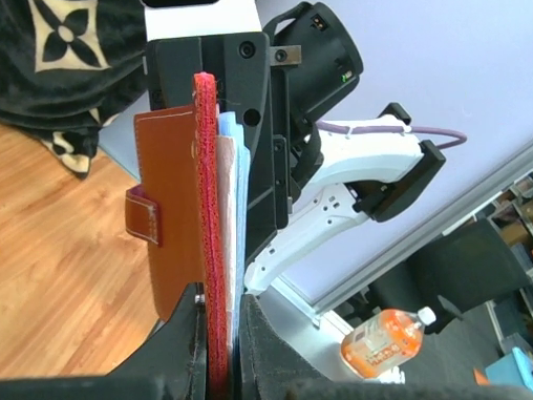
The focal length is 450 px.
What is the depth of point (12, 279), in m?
0.582
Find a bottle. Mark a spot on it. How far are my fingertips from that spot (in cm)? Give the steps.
Where the fingertips would meet: at (227, 295), depth ≈ 14.9 cm
Bottle: at (383, 343), depth ≈ 90.3 cm
Ahead = object depth - fingertip depth = 90.3 - 14.9 = 75.4 cm
Right of the fingertips ≈ 30.9 cm
Down from the fingertips ≈ 19.1 cm
Total distance = sqrt(ahead^2 + right^2 + down^2) = sqrt(75.4^2 + 30.9^2 + 19.1^2) = 83.7 cm
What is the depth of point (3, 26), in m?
0.624
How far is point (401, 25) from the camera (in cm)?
70.9
